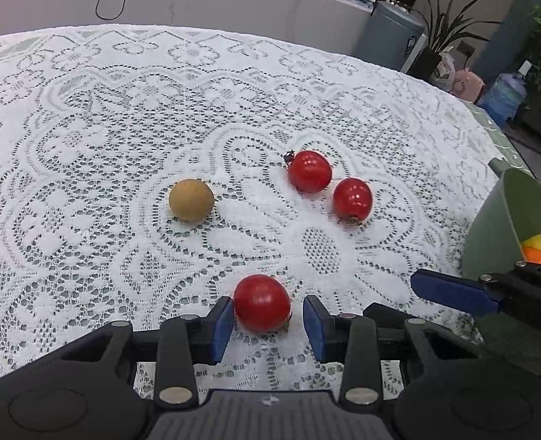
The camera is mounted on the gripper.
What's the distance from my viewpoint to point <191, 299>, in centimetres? 16.9 cm from the camera.
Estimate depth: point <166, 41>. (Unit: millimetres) I'd estimate 331 mm.
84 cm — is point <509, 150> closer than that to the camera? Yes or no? yes
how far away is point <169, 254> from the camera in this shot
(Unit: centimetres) Roughly 18.0 cm.
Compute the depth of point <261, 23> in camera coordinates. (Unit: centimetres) Estimated at 129.0 cm.
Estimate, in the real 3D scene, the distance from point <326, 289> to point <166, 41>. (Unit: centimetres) Just about 33.8 cm.
